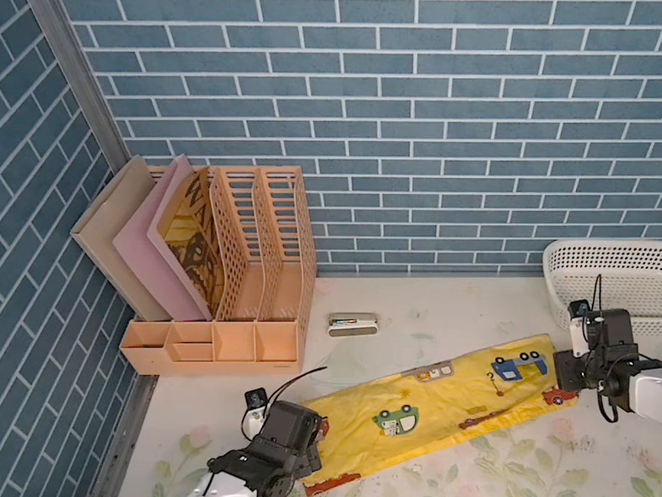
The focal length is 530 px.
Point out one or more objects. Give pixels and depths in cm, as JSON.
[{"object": "beige folder board", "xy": [100, 227], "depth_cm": 90.2}, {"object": "yellow brown patterned book", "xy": [193, 228], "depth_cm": 101.8}, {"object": "pink folder board", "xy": [134, 243], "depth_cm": 90.5}, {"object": "peach desk file organizer", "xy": [267, 225], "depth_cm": 110.4}, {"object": "grey white stapler", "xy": [338, 324], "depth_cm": 111.2}]
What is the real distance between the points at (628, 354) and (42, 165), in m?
0.93
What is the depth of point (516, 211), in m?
1.13
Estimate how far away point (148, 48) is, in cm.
87.6
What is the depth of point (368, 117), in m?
0.97
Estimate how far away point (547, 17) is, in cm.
84.1
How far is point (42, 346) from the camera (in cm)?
80.8
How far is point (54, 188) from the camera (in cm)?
84.6
